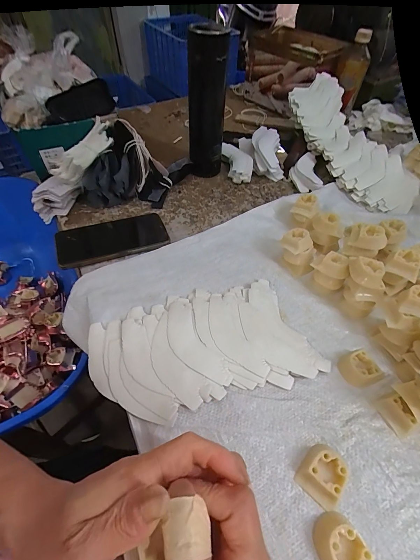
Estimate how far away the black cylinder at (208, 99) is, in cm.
49.8
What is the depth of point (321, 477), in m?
0.243
